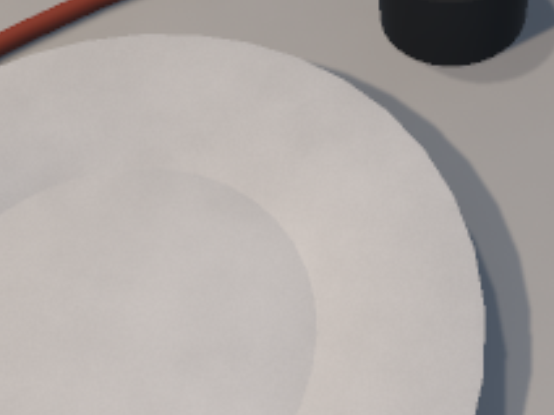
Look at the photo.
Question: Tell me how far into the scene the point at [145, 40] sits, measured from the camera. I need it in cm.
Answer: 23.4cm

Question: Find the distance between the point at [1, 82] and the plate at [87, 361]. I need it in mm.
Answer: 94mm

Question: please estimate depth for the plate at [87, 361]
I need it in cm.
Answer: 18.8cm

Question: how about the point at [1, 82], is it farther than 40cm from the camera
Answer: no

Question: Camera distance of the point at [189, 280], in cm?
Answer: 19.6cm

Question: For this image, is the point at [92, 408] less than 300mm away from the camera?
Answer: yes

